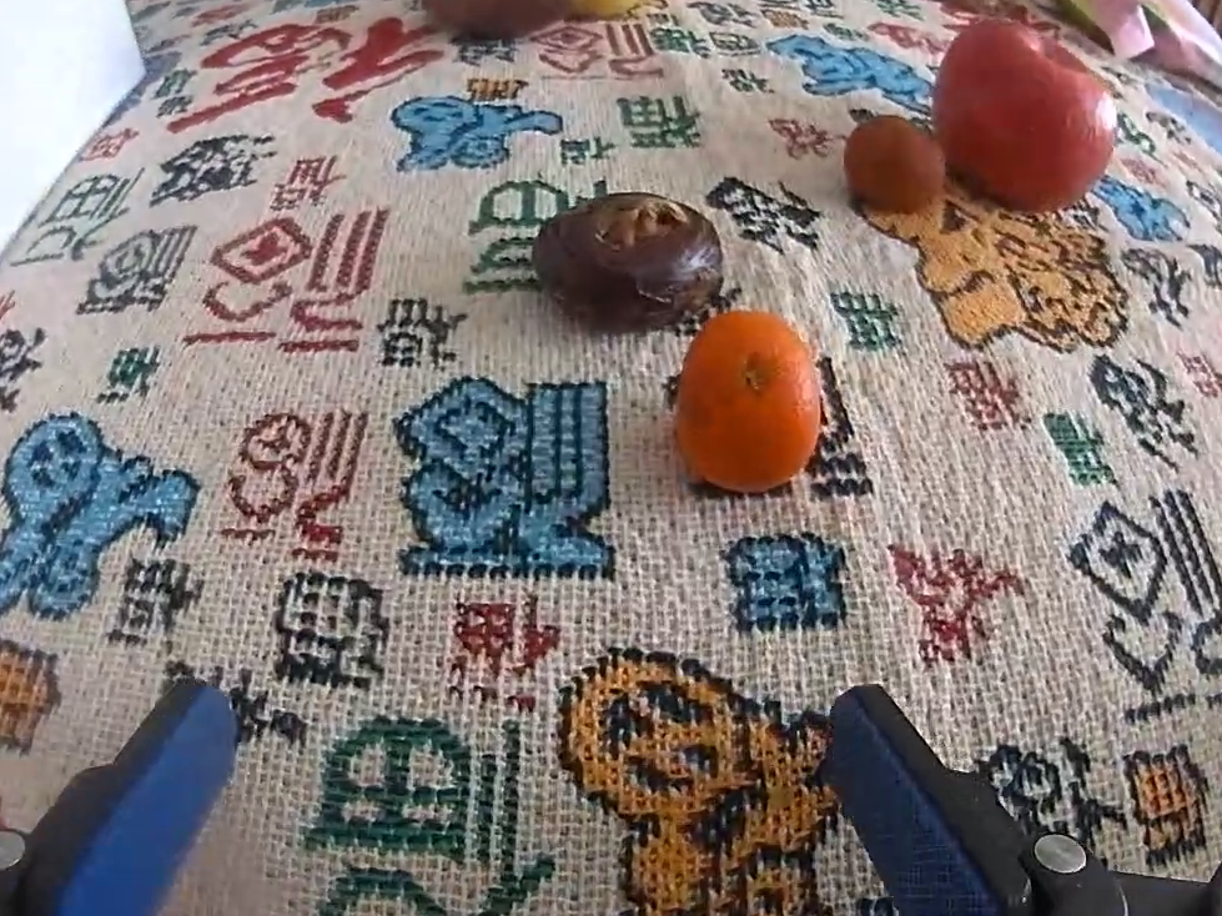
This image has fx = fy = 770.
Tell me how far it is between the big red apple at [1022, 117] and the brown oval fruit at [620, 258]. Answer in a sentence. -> Measured point to point, the big red apple at [1022, 117] and the brown oval fruit at [620, 258] are 14.3 cm apart.
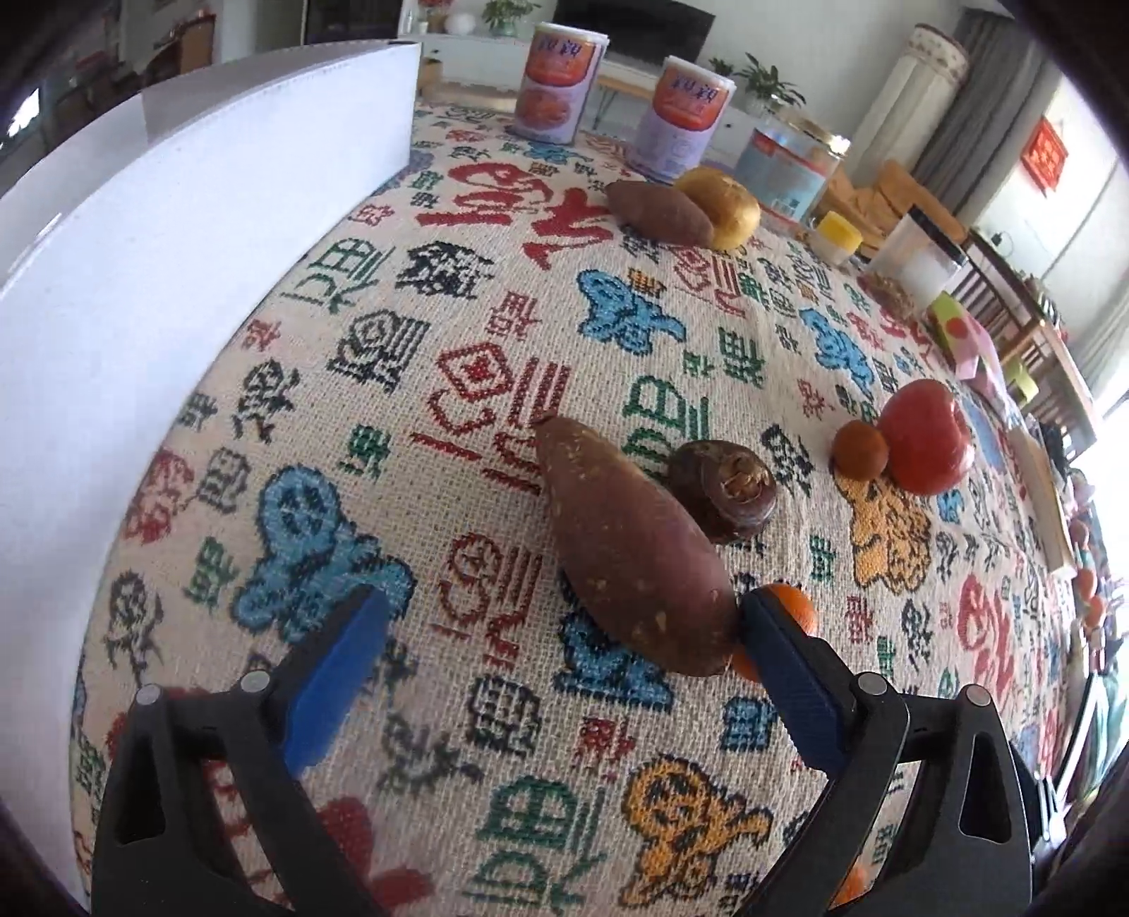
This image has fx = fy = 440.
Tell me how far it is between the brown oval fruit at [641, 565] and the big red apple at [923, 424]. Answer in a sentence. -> Measured point to point, the brown oval fruit at [641, 565] and the big red apple at [923, 424] are 18.7 cm apart.
